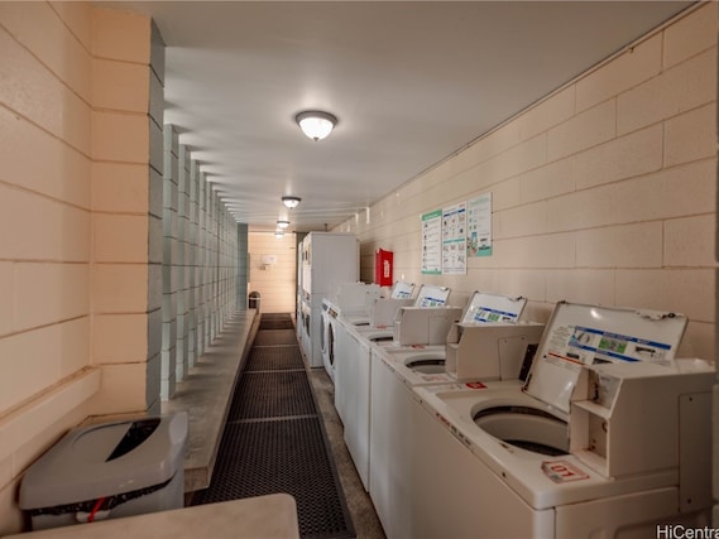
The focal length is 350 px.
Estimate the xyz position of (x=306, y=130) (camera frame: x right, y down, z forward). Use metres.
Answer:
(-0.34, -0.89, 2.26)

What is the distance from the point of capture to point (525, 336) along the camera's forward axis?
5.72ft

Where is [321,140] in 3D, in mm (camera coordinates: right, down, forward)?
(-300, -1021, 2788)

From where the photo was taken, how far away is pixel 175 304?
2553 mm

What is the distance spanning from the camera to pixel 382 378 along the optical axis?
1.96 metres

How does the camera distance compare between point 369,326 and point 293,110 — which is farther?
point 369,326

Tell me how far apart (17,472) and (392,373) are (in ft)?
4.60

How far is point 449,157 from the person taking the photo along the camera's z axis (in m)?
3.02

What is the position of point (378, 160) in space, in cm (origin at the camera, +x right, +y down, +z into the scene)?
(18, -100, 326)

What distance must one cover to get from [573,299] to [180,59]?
224cm

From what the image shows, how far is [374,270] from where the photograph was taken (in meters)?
4.81

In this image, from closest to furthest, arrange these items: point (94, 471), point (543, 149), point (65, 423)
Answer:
point (94, 471)
point (65, 423)
point (543, 149)

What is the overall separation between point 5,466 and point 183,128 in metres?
2.23

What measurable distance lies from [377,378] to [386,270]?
239 centimetres

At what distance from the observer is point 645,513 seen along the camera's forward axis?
0.91 m

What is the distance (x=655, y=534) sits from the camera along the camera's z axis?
93 cm

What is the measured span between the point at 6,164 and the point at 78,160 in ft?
1.30

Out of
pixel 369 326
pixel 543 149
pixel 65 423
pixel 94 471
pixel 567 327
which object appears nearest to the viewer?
pixel 94 471

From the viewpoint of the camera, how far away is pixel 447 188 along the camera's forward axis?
3.03 m

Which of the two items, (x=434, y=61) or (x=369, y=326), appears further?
(x=369, y=326)

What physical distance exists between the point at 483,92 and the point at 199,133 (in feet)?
6.54

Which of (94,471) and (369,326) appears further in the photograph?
(369,326)

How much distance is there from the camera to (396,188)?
4293 mm
